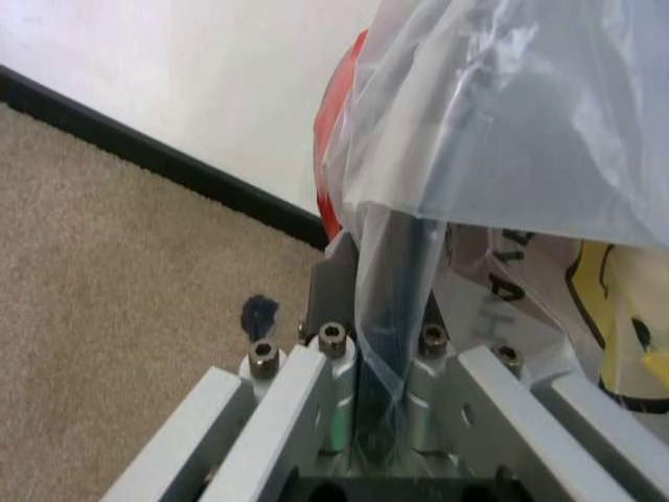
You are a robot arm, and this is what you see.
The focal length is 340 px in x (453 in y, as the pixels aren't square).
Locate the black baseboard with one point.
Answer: (156, 157)
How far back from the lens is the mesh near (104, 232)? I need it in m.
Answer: No mesh in view, so I can't say.
